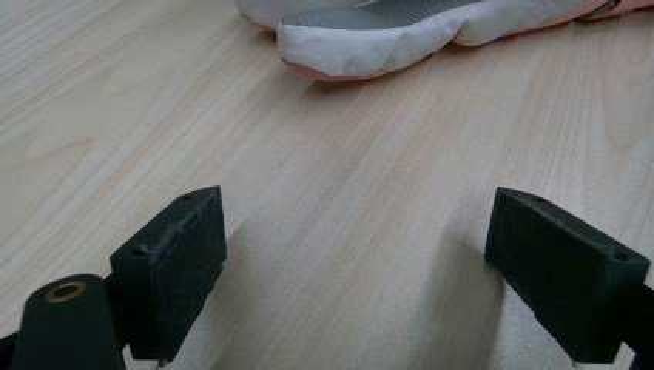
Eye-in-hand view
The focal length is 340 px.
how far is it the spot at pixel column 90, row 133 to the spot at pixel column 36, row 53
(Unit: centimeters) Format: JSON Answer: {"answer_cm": 5.7}
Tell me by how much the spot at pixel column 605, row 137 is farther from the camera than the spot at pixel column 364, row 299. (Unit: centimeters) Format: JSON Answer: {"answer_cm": 2.7}
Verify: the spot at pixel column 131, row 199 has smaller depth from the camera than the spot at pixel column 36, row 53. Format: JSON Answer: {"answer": true}
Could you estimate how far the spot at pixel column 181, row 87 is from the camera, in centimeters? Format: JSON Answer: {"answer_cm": 13.5}
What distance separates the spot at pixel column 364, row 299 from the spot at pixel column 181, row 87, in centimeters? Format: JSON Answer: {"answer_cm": 10.8}
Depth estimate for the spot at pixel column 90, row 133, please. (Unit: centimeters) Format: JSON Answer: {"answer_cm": 12.4}
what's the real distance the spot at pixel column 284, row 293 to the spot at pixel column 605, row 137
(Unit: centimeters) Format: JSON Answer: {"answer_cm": 12.9}
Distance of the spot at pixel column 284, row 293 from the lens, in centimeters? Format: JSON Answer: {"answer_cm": 9.8}
